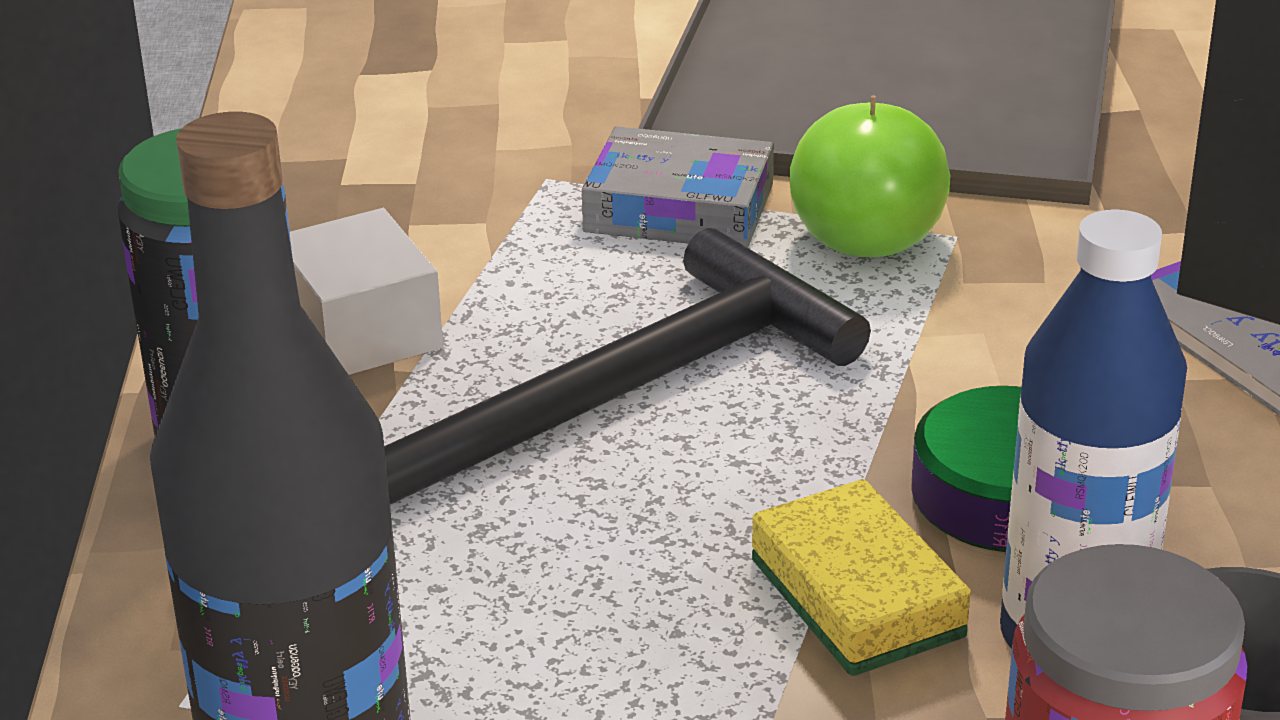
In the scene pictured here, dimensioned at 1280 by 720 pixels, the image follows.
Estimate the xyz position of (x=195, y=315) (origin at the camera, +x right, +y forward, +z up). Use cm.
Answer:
(-19.1, 99.4, 1.9)

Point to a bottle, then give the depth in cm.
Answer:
(1095,411), 86.2 cm

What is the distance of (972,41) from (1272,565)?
50.9 cm

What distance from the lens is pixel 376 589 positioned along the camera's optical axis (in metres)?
0.770

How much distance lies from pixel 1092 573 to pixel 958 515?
9.22 inches

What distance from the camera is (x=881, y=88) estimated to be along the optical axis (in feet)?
4.461

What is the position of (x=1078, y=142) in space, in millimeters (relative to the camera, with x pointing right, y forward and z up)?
(247, 1301, 122)

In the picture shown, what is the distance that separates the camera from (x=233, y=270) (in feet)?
2.307

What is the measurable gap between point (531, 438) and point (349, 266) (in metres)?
0.129

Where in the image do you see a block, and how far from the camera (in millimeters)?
(367, 290), 1103 millimeters

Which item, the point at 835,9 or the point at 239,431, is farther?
the point at 835,9

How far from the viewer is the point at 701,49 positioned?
4.614 feet

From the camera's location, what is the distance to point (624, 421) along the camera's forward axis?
108.7cm

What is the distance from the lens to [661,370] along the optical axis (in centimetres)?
110.4

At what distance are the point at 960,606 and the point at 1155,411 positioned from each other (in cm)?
12.8

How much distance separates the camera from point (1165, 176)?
1.273 meters

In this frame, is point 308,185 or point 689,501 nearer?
point 689,501

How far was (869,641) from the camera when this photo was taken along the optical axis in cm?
92.8
